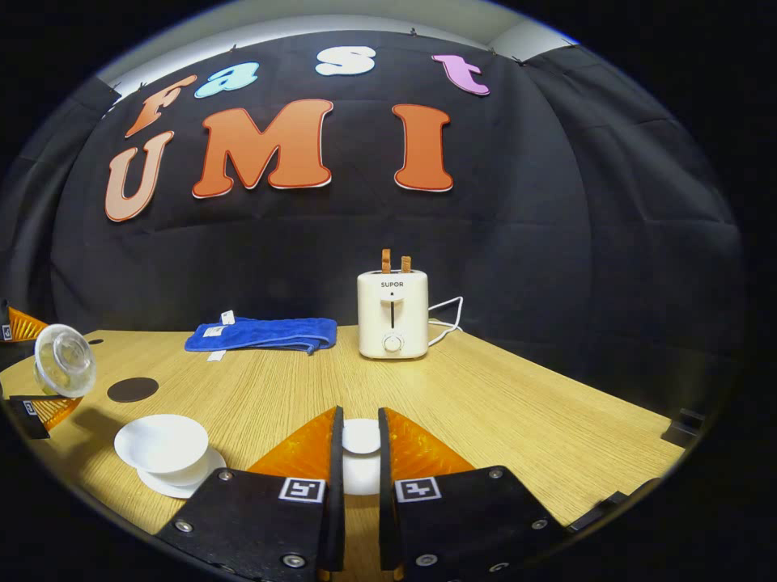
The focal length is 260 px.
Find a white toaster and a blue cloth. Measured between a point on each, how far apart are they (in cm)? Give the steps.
White toaster: at (392, 292), depth ≈ 42.1 cm
Blue cloth: at (307, 334), depth ≈ 55.2 cm
Offset across the image ≈ 19.4 cm
Depth offset = 55.2 − 42.1 = 13.1 cm
Total distance = √(offset across the image² + depth offset²) = √(19.4² + 13.1²) = 23.4 cm
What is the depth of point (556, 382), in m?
0.278
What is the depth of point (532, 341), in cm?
64.1
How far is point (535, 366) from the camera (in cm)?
34.6
